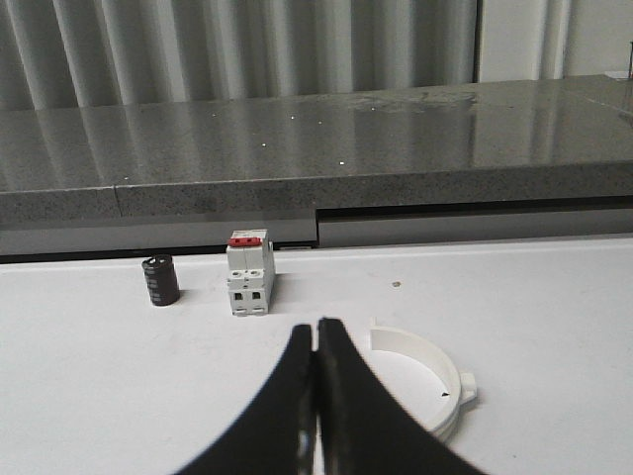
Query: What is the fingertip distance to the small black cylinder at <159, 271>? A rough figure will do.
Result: The straight-line distance between the gripper tips and the small black cylinder at <159, 271> is 16 in.
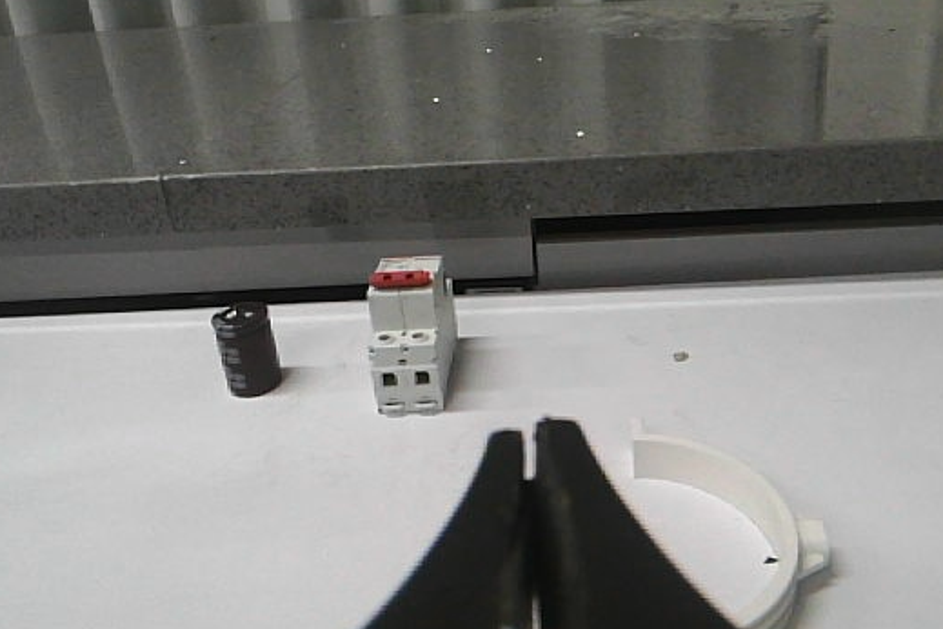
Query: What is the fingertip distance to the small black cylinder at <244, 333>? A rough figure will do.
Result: The straight-line distance between the gripper tips and the small black cylinder at <244, 333> is 16 in.
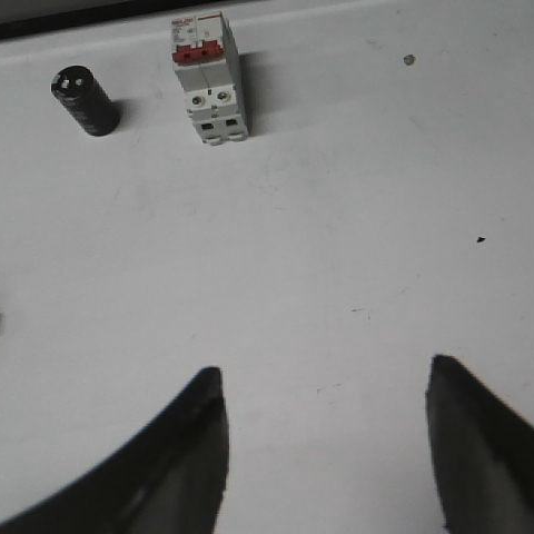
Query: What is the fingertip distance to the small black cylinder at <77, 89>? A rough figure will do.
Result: The straight-line distance between the gripper tips and the small black cylinder at <77, 89> is 14 in.
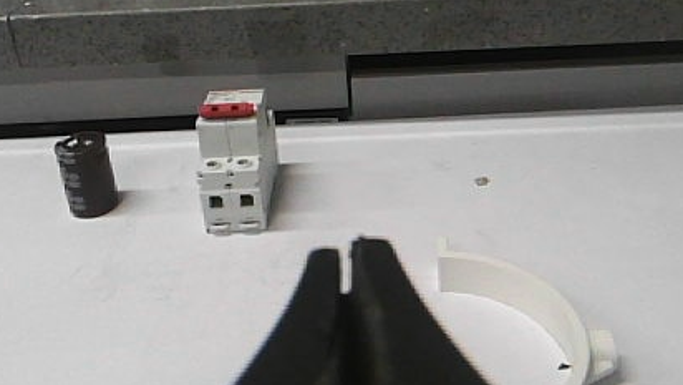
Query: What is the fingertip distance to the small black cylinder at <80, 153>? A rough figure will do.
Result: The straight-line distance between the gripper tips and the small black cylinder at <80, 153> is 16 in.
